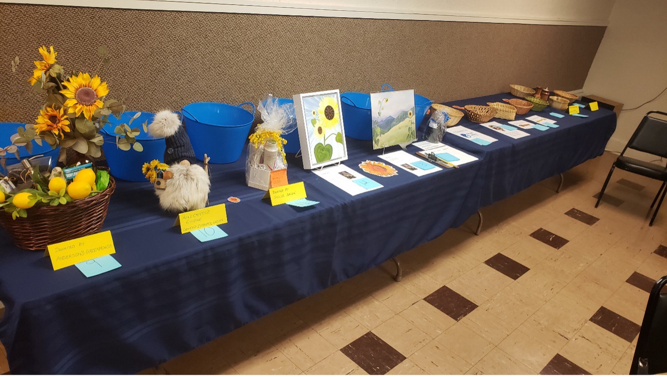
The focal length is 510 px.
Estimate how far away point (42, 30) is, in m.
1.205
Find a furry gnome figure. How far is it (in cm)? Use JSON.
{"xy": [180, 168], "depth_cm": 116.2}
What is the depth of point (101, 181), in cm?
103.5
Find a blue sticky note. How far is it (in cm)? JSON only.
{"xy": [98, 266], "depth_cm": 100.1}
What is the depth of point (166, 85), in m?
1.447
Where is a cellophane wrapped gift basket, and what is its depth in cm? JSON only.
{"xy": [269, 142], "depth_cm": 132.4}
